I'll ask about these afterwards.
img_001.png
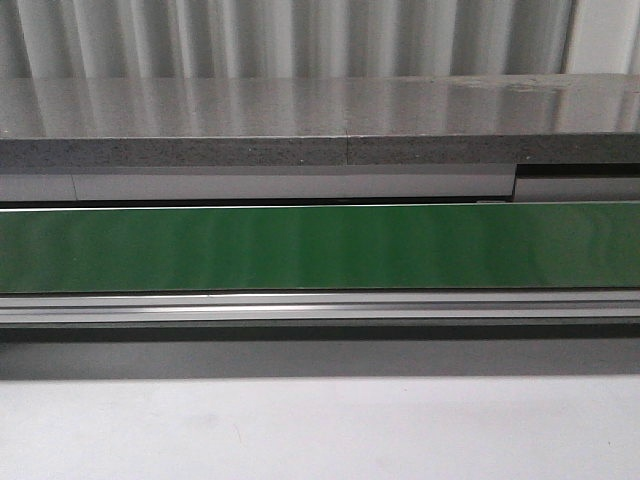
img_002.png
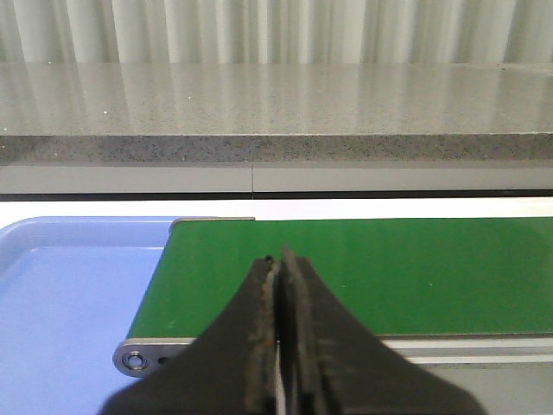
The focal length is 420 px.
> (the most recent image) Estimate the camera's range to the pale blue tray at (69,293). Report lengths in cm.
40.4 centimetres
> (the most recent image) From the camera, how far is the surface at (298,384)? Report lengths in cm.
7.6 centimetres
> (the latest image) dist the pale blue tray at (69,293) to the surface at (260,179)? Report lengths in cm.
27.3 centimetres
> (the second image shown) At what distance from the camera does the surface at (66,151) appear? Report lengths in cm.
55.6 centimetres
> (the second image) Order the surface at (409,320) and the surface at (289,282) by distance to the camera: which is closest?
The surface at (289,282)
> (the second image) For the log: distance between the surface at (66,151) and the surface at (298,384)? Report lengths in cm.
56.1 centimetres
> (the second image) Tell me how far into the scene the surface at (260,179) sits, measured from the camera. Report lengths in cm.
58.4 centimetres
